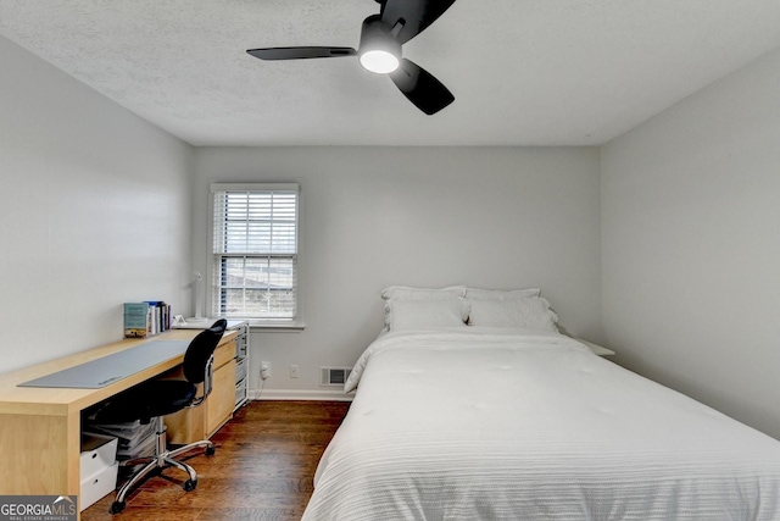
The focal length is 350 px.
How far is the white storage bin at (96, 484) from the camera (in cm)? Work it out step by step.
Edge pixels: (116, 463), (80, 510)
Physical size ≈ 32.5 cm
Size in the image = √((116 - 80)² + (510 - 463)²) = 59 px
Depth = focal length × physical size / size in the image = 350 × 32.5 / 59 = 192.8 cm
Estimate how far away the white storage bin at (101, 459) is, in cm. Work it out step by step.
Edge pixels: (84, 434), (84, 479)
Physical size ≈ 24.9 cm
Size in the image = 479 - 434 = 45 px
Depth = focal length × physical size / size in the image = 350 × 24.9 / 45 = 193.7 cm
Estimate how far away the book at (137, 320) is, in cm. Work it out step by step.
Edge pixels: (136, 302), (136, 337)
Physical size ≈ 26.2 cm
Size in the image = 337 - 302 = 35 px
Depth = focal length × physical size / size in the image = 350 × 26.2 / 35 = 262.0 cm
